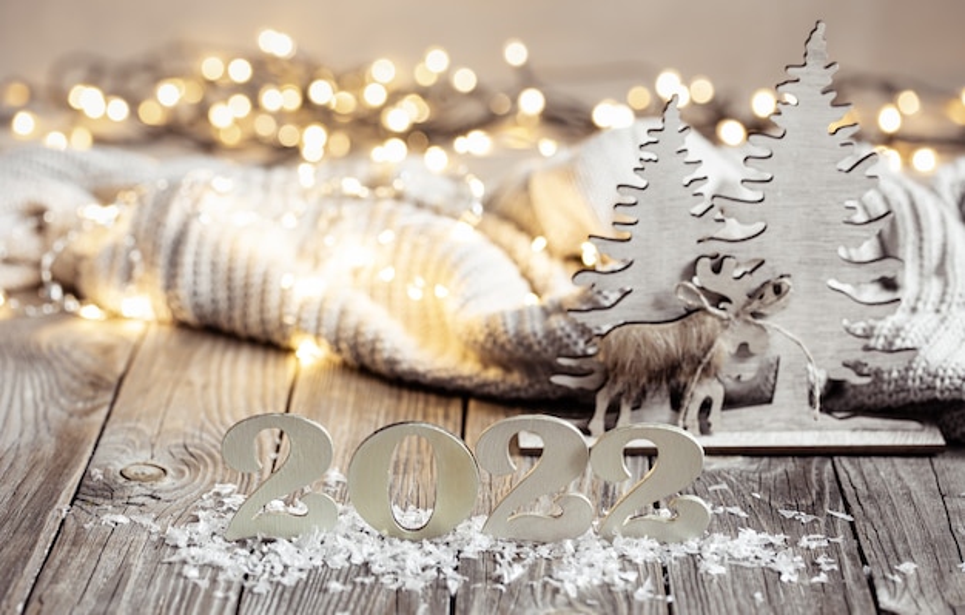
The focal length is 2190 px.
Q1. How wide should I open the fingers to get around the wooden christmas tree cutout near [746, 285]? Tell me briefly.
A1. I'd put it at 15.1 centimeters.

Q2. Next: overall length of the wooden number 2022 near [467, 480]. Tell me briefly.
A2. Somewhere around 16.8 centimeters.

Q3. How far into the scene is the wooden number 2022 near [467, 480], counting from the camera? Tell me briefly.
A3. Depth: 75.7 centimeters.

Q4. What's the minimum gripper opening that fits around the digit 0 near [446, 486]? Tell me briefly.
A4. I'd put it at 4.5 centimeters.

